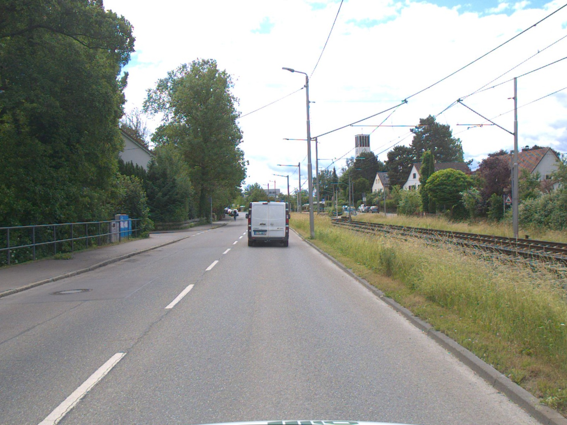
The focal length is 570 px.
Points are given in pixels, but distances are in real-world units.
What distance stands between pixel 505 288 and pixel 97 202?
910 inches

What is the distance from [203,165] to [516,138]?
45.2 meters

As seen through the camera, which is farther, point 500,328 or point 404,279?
point 404,279

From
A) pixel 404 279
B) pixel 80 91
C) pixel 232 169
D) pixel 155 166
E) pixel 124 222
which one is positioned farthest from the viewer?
pixel 232 169

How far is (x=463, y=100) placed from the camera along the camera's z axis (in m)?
32.0

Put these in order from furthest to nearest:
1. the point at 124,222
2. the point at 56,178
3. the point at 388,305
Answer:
the point at 124,222, the point at 56,178, the point at 388,305

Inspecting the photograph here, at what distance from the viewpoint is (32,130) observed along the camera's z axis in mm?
24160

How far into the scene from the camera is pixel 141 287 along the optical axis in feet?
40.1

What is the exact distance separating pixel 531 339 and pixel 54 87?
55.7 ft

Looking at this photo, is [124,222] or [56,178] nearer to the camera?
[56,178]

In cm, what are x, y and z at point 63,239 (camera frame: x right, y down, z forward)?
(-997, 117, 2589)

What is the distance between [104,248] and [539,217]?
3227 centimetres

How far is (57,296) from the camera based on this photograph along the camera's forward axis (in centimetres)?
1132

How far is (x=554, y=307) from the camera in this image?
625cm

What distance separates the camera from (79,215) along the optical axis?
26125 millimetres

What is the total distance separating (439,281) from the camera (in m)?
9.10

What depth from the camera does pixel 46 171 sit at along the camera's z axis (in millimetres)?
21555

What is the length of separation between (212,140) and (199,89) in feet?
21.3

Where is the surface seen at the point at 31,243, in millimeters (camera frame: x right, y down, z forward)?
(-8952, 1053, 20330)

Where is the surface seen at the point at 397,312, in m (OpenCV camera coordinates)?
(1.79, 1.48, 8.95)

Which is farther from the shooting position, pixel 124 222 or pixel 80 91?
pixel 124 222

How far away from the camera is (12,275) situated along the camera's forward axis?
15016 millimetres

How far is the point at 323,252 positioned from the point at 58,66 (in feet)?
36.9
